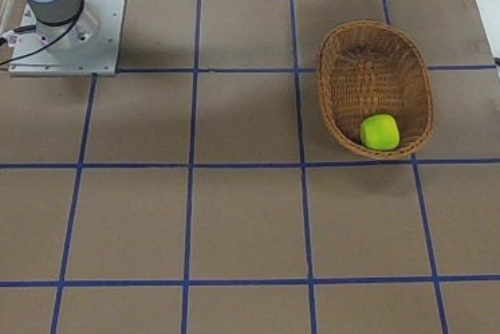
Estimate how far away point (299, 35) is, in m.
1.231
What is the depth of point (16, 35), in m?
1.220
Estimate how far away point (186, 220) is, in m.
1.006
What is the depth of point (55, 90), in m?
1.157
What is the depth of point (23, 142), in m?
1.090
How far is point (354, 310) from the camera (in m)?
0.919
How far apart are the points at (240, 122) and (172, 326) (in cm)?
43.8
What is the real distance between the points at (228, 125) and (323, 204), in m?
0.272
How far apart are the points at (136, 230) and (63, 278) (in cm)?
16.0
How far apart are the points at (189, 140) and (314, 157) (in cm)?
27.7
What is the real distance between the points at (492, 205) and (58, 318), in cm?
88.4
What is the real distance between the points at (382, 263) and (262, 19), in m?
0.642
